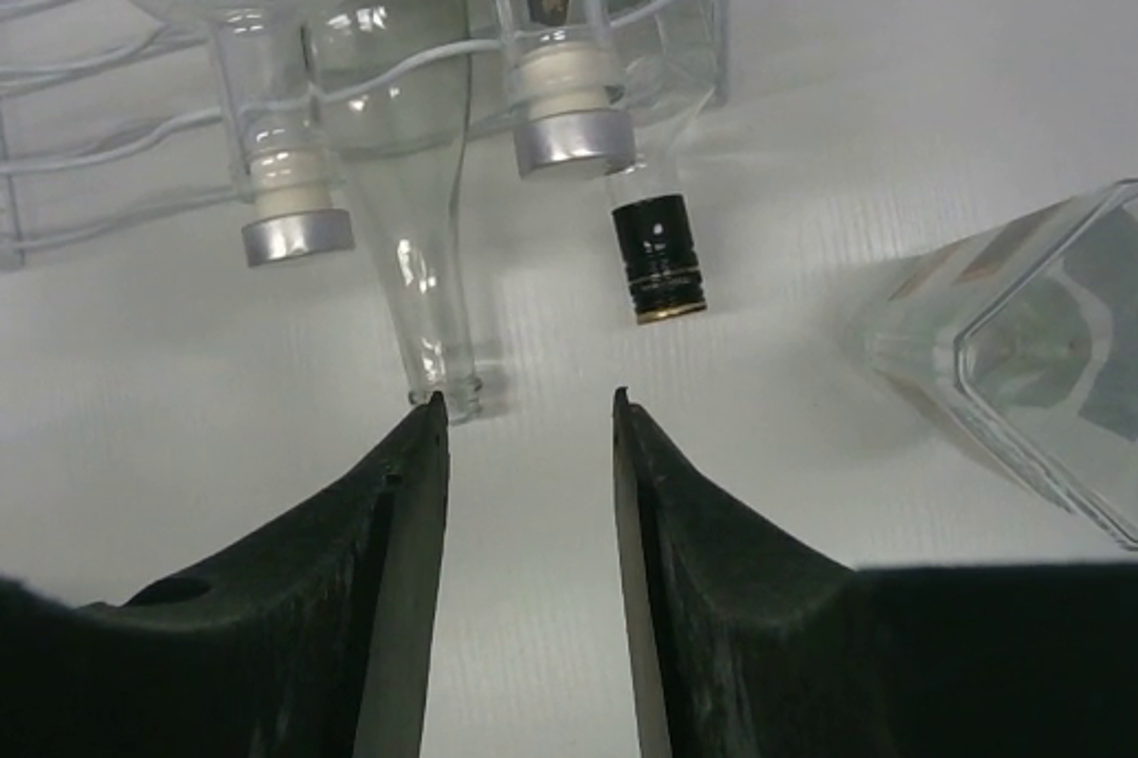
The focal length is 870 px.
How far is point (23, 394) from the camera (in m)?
0.444
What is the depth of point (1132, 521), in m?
0.181
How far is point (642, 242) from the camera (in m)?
0.336
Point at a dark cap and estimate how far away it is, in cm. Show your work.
Position in the image: (662, 275)
Edges: (647, 200), (673, 317)
Size in pixels = √((673 − 647)² + (317 − 200)²) = 120 px
Real size ≈ 4.7 cm
Depth = focal length × real size ÷ size in pixels = 870 × 4.7 ÷ 120 = 34.1 cm
